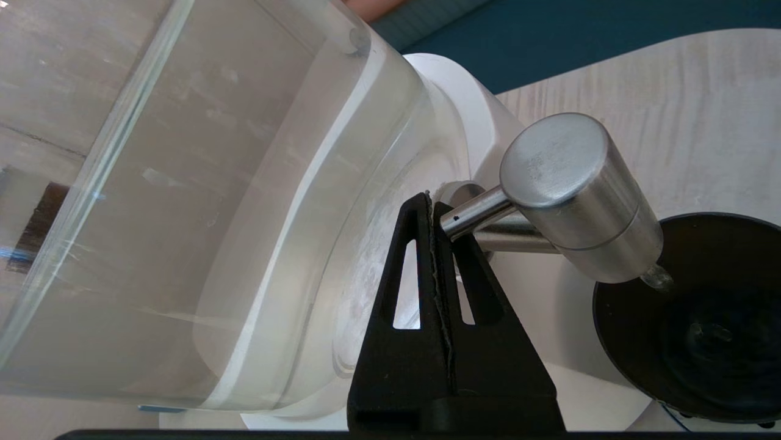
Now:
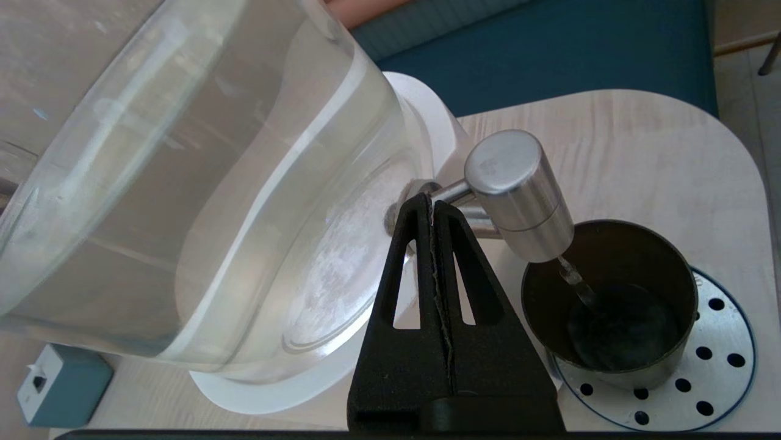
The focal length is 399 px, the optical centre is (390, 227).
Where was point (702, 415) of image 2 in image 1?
out of view
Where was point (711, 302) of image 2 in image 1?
out of view
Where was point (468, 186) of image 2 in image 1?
[506, 195]
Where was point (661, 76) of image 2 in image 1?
[776, 4]
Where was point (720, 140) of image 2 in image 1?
out of view
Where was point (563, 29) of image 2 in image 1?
out of view
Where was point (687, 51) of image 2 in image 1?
out of view
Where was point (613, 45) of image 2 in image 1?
out of view
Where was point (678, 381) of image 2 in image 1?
out of view
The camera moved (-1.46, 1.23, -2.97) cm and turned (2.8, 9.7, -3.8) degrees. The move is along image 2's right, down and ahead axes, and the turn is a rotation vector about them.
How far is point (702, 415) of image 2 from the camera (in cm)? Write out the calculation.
In image 1: out of view, so can't triangulate
Depth ~ 23.0 cm
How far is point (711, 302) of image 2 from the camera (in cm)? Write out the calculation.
In image 1: out of view, so can't triangulate
Depth ~ 25.2 cm
